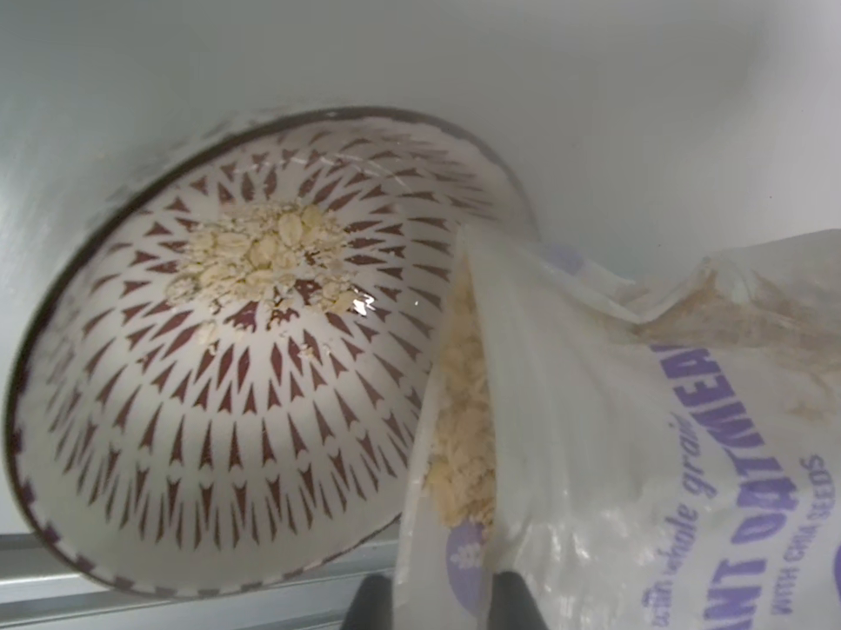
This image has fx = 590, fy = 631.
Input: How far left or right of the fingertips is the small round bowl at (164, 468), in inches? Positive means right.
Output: -2.6
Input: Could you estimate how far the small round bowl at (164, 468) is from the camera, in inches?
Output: 5.5
